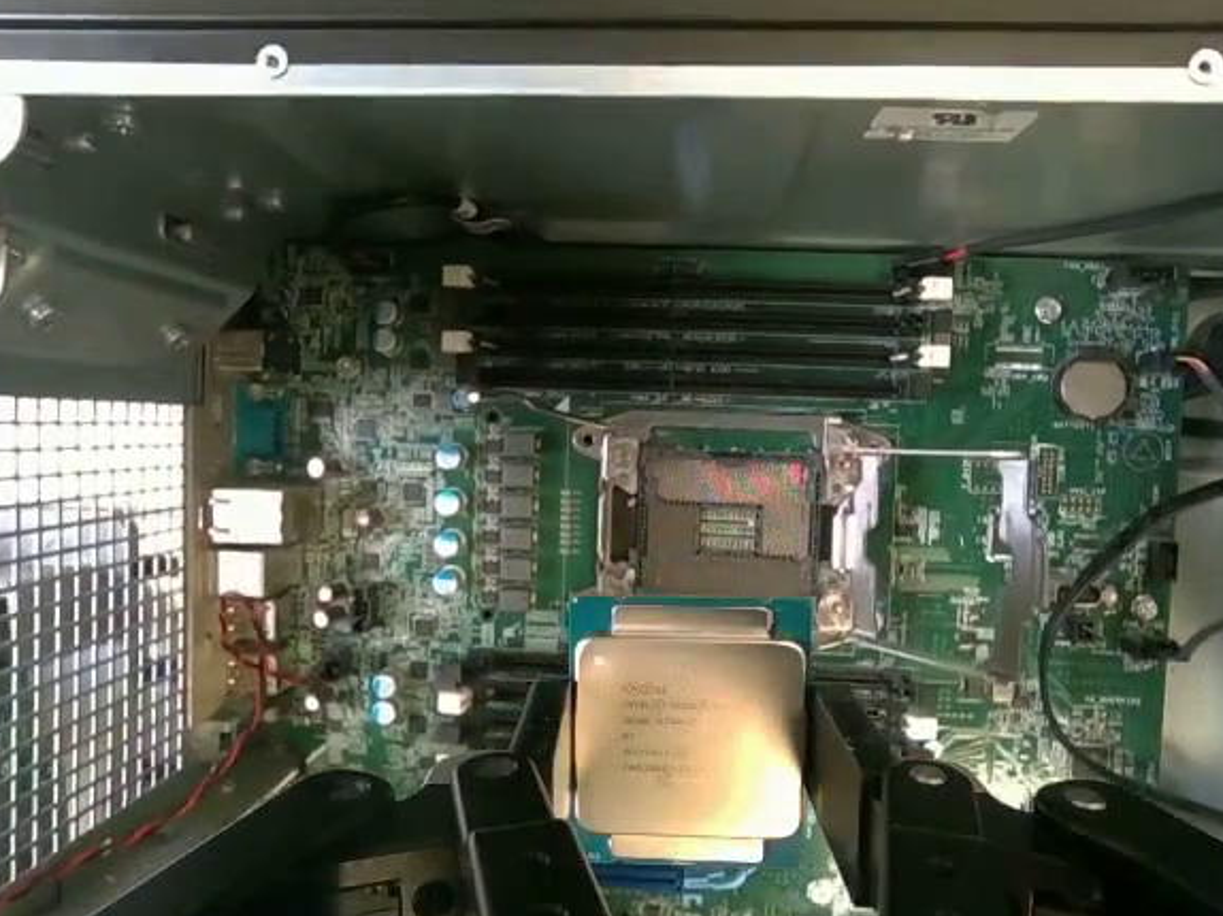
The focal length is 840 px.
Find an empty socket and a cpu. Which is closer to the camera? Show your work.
Empty socket: pixel (727, 514), depth ≈ 27.3 cm
Cpu: pixel (682, 742), depth ≈ 14.1 cm
Compare the depths: 14.1 < 27.3
Answer: cpu
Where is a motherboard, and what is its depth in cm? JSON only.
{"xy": [972, 567], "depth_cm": 27.5}
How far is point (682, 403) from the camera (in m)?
0.28
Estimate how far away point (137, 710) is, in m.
0.23
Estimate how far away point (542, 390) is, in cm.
28.1
